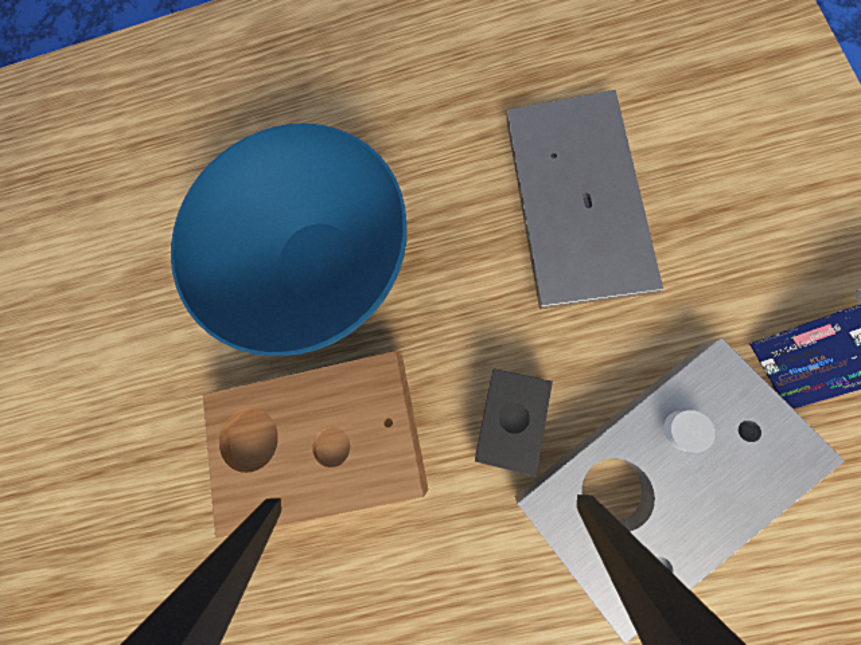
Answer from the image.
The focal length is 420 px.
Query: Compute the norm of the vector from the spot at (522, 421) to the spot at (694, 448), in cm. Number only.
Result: 11.5
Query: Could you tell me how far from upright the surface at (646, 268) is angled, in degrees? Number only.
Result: 90
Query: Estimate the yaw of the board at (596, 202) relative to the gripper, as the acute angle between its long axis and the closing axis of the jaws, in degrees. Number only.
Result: 84
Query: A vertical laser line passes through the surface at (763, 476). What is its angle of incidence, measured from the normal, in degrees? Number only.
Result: 0
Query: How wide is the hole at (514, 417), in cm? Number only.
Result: 2.3
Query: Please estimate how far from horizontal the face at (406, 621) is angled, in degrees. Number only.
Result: 0
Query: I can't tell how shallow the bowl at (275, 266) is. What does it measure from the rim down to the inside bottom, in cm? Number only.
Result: 6.2
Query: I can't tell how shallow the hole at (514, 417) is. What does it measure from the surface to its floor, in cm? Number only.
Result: 0.5
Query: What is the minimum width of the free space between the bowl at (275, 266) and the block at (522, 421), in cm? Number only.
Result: 9.8
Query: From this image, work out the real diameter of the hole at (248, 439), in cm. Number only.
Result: 5.0
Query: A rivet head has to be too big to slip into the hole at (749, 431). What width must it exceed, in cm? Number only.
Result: 1.5
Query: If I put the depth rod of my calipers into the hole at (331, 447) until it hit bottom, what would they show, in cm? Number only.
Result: 0.7
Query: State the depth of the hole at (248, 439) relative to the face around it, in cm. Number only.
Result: 1.4
